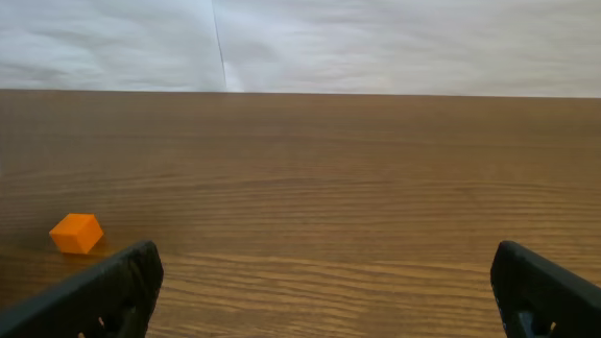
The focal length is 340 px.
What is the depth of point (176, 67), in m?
0.633
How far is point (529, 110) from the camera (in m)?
0.573
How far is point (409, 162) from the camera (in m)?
0.450
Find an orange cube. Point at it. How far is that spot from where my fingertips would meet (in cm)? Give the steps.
Where the fingertips would meet: at (327, 258), depth ≈ 9.9 cm
Orange cube: at (76, 233), depth ≈ 31.2 cm
Forward = object depth - fingertip depth = 31.2 - 9.9 = 21.3 cm
Right of the fingertips ≈ -23.0 cm
Down from the fingertips ≈ 4.3 cm
Total distance = √(forward² + right² + down²) = √(21.3² + (-23.0)² + 4.3²) = 31.6 cm
